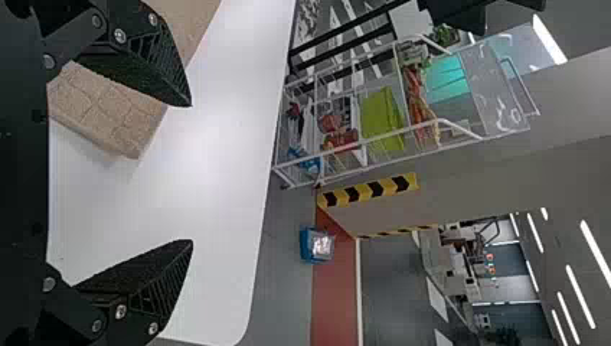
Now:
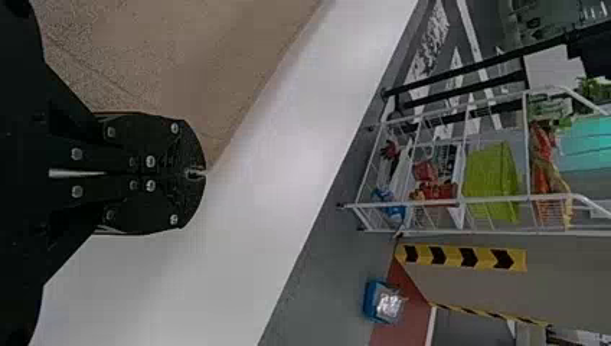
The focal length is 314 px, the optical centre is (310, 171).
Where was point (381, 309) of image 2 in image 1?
[316, 250]
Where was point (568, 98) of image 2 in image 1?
[424, 44]
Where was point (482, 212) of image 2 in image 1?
[379, 148]
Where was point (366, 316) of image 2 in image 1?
[305, 259]
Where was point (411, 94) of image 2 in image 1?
[301, 56]
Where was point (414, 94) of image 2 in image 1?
[303, 56]
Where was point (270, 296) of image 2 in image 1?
[256, 219]
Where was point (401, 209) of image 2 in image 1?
[316, 161]
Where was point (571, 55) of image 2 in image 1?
[421, 7]
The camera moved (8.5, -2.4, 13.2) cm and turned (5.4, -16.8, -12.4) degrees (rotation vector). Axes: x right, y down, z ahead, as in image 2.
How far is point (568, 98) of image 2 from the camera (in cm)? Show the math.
In image 1: (424, 44)
Lens distortion: small
With the camera's turn undone = (424, 44) rotated by (-5.4, 16.8, 12.4) degrees = (565, 99)
Parallax in x = 565 - 568 = -3 px, too small to triangulate
Depth by eye ≈ 154.9 cm
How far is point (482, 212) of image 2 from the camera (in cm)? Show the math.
In image 1: (379, 148)
Lens distortion: small
With the camera's turn undone = (379, 148) rotated by (-5.4, 16.8, 12.4) degrees = (485, 205)
Parallax in y = 205 - 212 = -7 px, too small to triangulate
Depth by eye ≈ 150.7 cm
